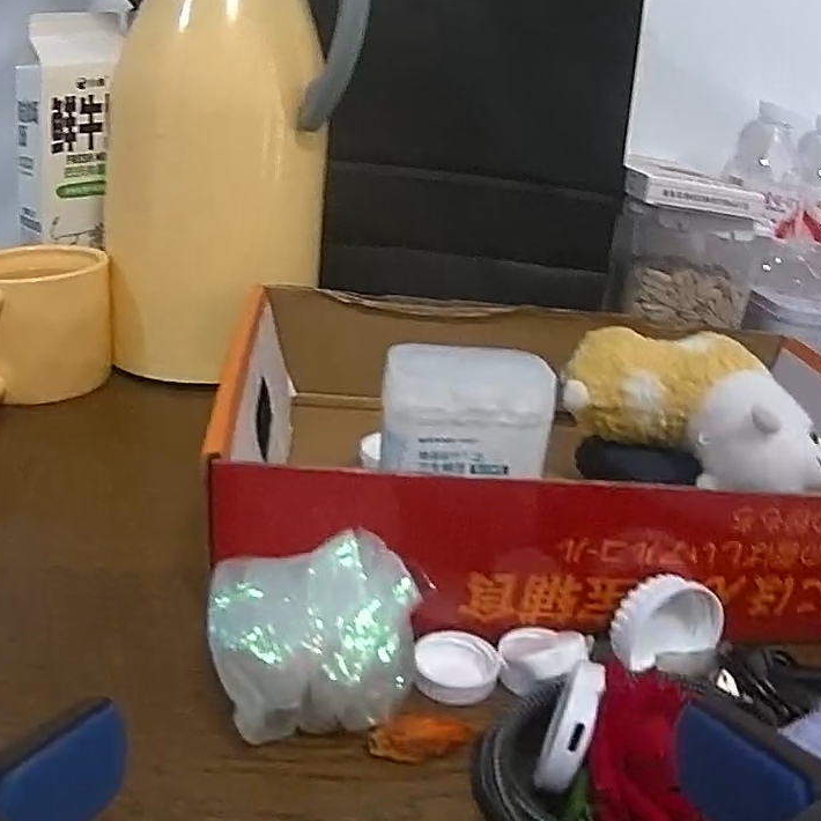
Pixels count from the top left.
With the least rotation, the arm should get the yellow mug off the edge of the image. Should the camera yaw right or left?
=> Right
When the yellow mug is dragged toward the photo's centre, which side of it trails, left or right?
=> Left
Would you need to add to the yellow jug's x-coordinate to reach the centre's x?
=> Yes
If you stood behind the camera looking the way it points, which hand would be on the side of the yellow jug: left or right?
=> Left
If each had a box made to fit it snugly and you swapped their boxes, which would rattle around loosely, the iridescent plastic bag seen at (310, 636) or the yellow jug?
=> The iridescent plastic bag
